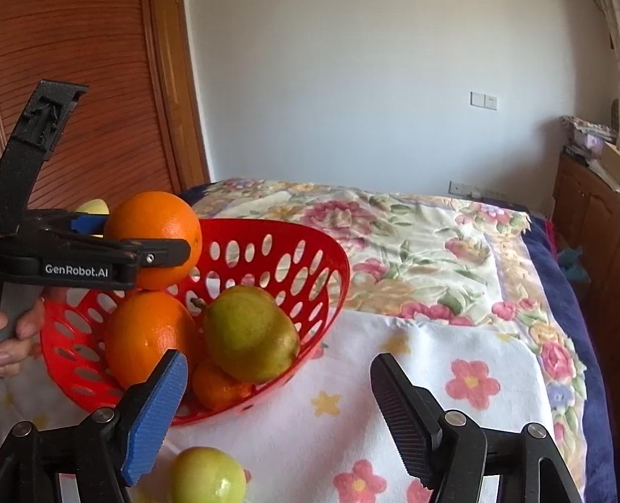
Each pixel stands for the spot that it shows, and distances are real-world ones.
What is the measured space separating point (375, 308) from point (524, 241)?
69.7 centimetres

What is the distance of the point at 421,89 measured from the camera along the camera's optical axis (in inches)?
61.10

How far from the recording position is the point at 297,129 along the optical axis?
1.931 meters

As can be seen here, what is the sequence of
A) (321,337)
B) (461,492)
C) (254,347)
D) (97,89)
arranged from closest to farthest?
1. (461,492)
2. (321,337)
3. (254,347)
4. (97,89)

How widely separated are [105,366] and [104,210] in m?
0.601

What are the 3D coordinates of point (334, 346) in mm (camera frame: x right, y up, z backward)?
(24, -86, -269)

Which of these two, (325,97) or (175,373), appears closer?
(175,373)

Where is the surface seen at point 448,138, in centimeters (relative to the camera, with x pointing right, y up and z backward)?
(85.6, 69.7, -165.7)

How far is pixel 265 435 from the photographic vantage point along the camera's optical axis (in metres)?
0.196

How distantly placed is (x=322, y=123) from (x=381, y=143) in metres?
0.390

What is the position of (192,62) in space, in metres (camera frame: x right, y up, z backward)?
(-0.806, 1.399, -1.818)

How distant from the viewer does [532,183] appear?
157.3 cm

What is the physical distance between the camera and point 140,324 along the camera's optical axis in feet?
0.611

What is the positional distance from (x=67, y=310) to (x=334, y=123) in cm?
189.4

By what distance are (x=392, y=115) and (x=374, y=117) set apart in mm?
113

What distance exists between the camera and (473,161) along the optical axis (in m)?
1.675

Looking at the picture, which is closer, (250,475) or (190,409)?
(250,475)

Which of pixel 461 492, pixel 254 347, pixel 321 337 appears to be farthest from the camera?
pixel 254 347

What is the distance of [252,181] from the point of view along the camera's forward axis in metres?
1.356

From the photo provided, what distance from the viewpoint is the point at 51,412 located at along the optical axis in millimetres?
183

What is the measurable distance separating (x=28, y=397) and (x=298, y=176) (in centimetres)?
206.1

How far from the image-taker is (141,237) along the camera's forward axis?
184 mm

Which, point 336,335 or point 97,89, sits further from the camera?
point 97,89
